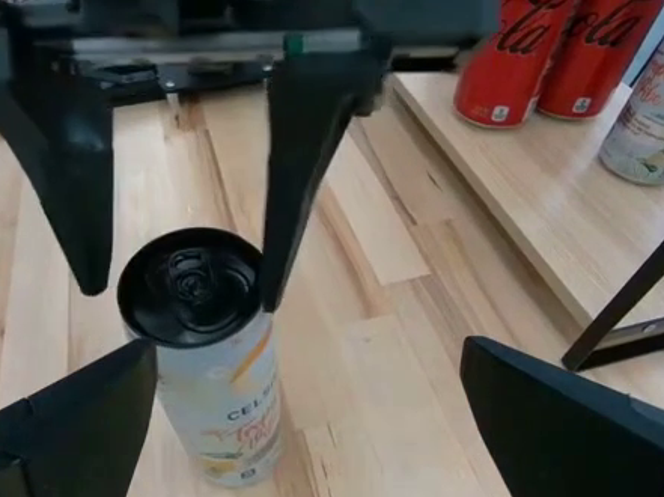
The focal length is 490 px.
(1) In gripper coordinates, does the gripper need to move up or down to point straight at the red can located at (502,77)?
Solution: Shift up.
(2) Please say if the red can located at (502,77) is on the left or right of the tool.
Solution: From what I can see, right.
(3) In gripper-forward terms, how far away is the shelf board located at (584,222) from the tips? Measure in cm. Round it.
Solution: Estimated 24 centimetres.
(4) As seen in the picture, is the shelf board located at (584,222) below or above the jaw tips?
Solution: The shelf board located at (584,222) appears above the jaw tips in the picture.
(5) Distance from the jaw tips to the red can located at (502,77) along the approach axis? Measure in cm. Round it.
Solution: Roughly 31 centimetres ahead of the tips.
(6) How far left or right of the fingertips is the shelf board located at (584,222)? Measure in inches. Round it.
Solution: Should be 8 inches to the right.
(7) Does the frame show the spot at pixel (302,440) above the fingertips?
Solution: No.
